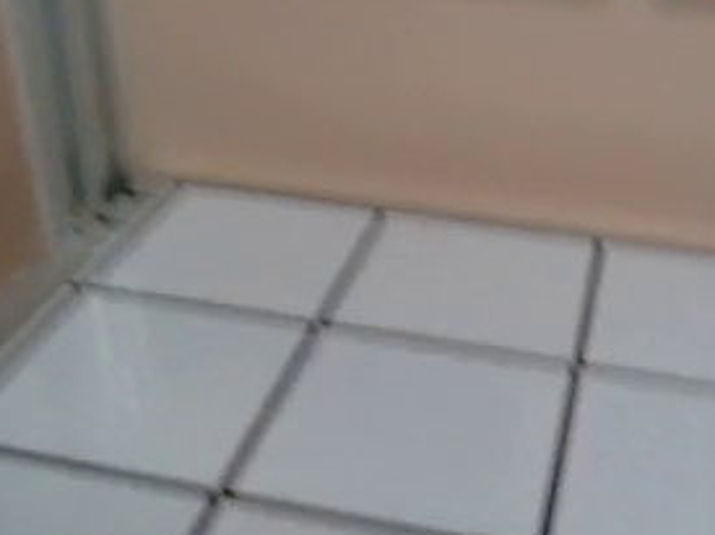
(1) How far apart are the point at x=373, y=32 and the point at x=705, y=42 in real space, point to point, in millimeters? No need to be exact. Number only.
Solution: 148
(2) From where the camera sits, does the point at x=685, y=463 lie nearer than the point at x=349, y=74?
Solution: yes
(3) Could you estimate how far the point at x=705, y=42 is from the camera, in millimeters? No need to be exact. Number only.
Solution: 443
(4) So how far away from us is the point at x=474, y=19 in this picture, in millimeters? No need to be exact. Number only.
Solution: 468
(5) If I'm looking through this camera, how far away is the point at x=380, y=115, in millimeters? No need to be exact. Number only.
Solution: 501
